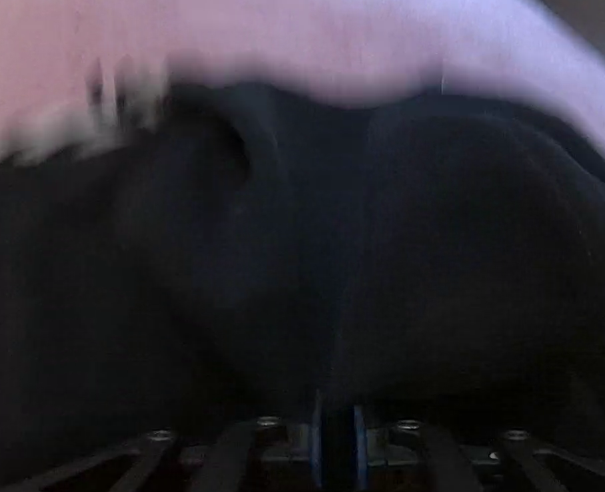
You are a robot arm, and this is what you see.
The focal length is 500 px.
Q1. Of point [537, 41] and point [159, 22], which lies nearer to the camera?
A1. point [159, 22]

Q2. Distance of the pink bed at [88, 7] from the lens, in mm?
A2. 434 millimeters

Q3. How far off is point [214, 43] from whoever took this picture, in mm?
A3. 436 millimeters

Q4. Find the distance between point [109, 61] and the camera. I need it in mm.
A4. 381 millimeters

